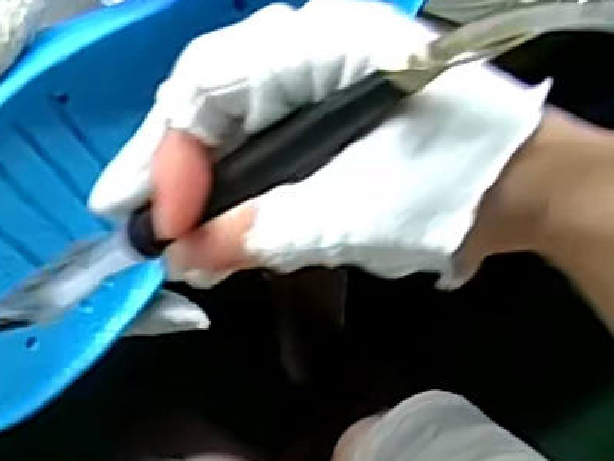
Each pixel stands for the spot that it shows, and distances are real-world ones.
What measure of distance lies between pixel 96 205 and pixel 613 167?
14.7cm

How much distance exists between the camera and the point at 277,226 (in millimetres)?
257

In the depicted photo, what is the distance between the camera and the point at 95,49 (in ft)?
1.086

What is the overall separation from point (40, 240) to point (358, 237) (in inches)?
5.58

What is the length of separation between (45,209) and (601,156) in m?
0.188

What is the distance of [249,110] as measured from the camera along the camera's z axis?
262mm

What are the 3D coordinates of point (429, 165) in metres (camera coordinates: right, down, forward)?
(0.031, -0.016, 0.247)

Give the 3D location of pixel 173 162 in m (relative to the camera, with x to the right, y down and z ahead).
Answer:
(-0.035, -0.018, 0.269)

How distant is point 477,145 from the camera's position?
24.7 cm

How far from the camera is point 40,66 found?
322 millimetres

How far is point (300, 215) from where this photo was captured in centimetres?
25.6

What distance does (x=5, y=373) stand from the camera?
342mm

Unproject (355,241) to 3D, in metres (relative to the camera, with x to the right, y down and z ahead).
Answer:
(0.012, 0.003, 0.247)

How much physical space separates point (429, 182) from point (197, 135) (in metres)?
0.063

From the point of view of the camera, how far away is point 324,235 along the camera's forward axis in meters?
0.251

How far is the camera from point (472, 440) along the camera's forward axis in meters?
0.643
